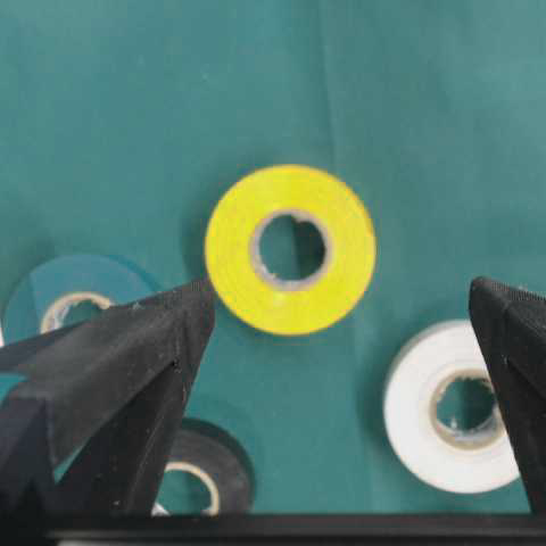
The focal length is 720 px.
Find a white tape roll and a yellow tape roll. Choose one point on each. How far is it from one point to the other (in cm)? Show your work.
White tape roll: pixel (457, 461), depth ≈ 32.9 cm
Yellow tape roll: pixel (289, 307), depth ≈ 32.1 cm
Offset in the image plane ≈ 10.3 cm
Depth offset = 32.9 − 32.1 = 0.8 cm
Straight-line distance = √(offset in the image plane² + depth offset²) = √(10.3² + 0.8²) = 10.3 cm
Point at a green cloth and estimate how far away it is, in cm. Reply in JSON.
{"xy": [521, 142], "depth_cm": 33.7}
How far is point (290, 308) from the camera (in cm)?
32.1
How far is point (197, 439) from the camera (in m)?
0.326
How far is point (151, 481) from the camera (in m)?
0.132
